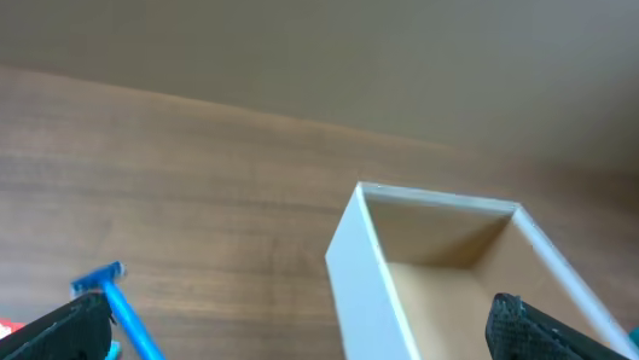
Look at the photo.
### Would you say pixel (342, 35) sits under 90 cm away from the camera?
Yes

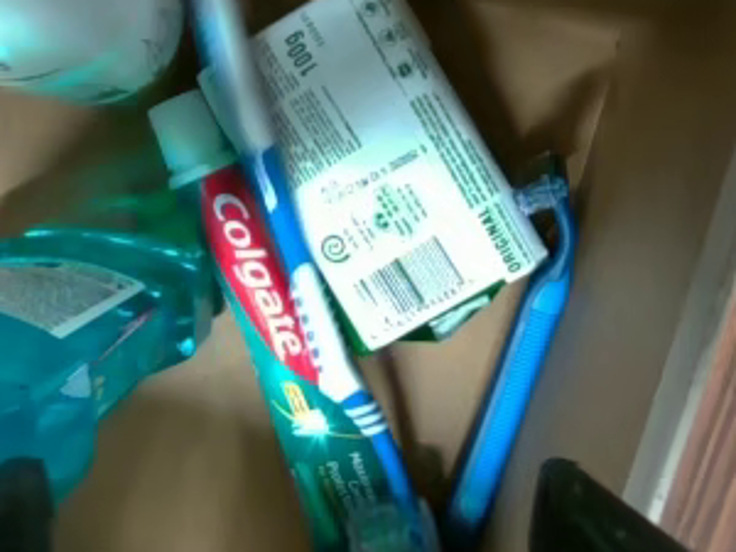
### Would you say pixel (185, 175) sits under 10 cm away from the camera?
No

